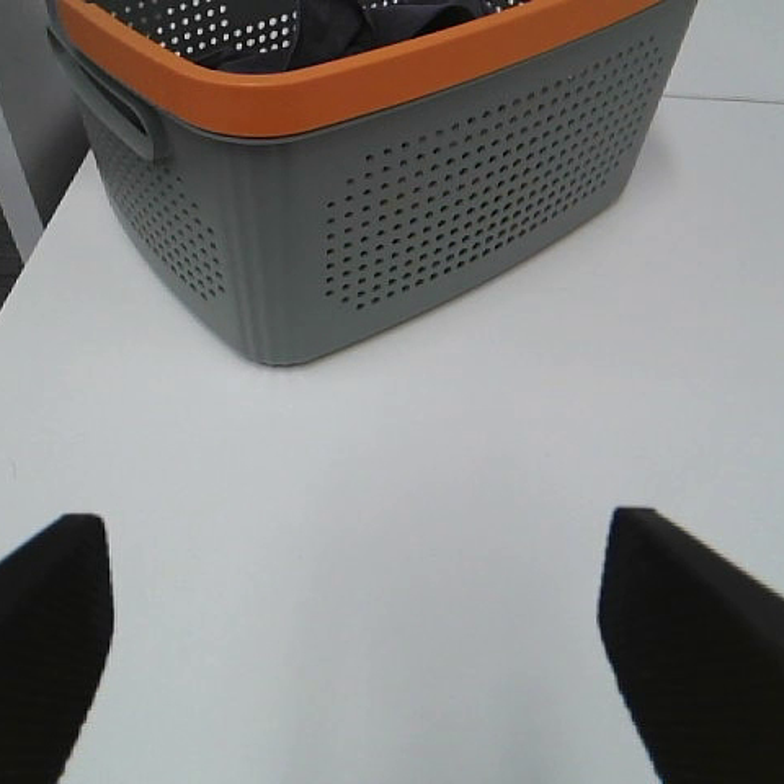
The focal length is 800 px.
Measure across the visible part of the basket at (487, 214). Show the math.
True size ≈ 35.2 cm
Edges: (103, 183), (626, 183)
Apparent size = 626 - 103 = 523 px
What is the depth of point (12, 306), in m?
0.512
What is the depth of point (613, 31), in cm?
43.2
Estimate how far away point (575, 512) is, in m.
0.417
